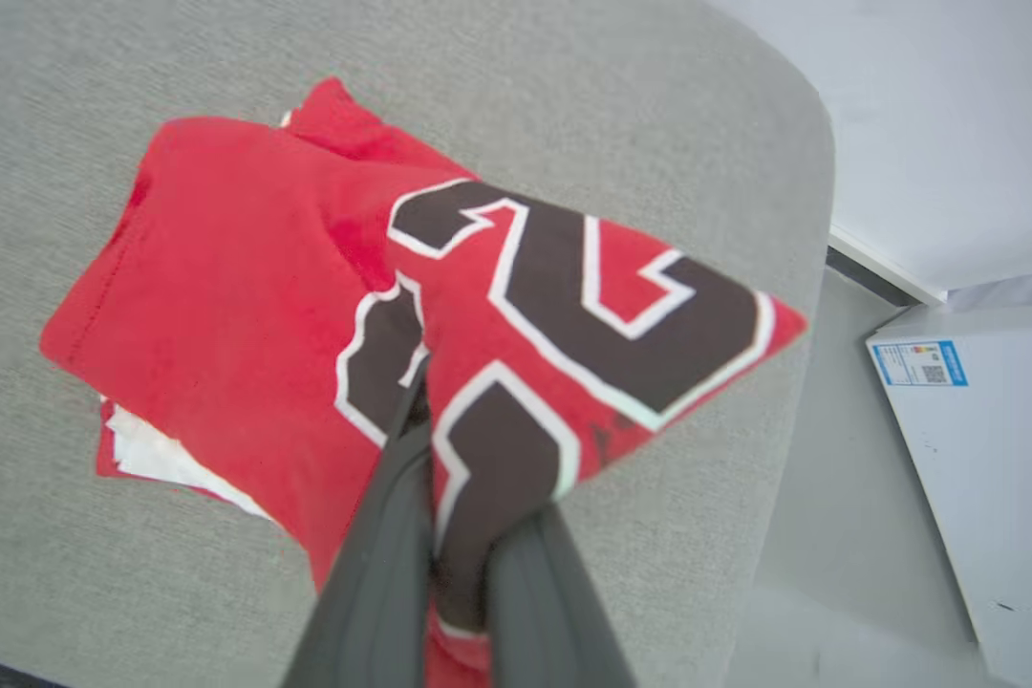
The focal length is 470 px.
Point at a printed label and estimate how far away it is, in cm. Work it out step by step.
Location: (921, 364)
Opposite edges: (878, 363), (960, 363)
Size in pixels = 960 - 878 = 82 px
Actual size: about 12.2 cm
Distance from the camera = focal length * actual size / size in pixels = 470 * 12.2 / 82 = 69.9 cm
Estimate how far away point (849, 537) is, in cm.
85.2
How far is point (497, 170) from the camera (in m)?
0.238
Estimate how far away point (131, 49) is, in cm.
20.3
